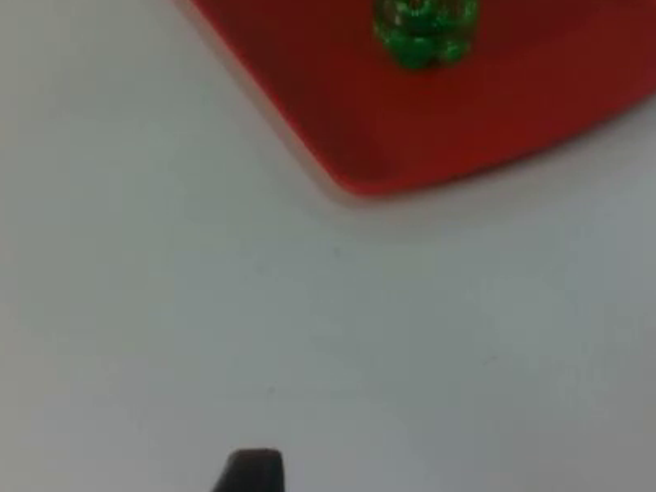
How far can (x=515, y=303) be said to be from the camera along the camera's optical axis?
48.3 centimetres

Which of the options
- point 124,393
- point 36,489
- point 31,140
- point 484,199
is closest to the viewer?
point 36,489

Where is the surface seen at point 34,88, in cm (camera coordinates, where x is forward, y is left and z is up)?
(59.3, 17.4, 9.4)

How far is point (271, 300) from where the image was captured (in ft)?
1.60

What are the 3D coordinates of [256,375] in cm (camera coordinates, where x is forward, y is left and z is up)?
(46.1, 3.3, -6.0)

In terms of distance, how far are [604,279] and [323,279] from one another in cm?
13.7

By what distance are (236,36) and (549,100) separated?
0.623 feet

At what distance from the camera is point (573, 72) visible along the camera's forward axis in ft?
1.90

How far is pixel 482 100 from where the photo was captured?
56.8cm

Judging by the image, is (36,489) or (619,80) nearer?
(36,489)

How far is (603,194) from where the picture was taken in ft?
1.72

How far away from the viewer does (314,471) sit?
0.43 metres

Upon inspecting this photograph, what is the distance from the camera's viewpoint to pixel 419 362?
46.3 centimetres

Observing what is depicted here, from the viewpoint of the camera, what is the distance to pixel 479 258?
19.71 inches

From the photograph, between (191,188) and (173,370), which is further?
(191,188)

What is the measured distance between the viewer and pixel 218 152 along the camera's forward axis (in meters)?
0.55

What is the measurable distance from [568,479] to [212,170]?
24.8 centimetres

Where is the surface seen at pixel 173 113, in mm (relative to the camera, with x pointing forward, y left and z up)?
(575, 89, 77)

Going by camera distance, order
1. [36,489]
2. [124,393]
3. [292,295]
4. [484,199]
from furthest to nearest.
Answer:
1. [484,199]
2. [292,295]
3. [124,393]
4. [36,489]

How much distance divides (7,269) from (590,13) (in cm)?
37.2

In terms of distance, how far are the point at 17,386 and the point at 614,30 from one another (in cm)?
39.6

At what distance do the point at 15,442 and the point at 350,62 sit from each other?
289mm
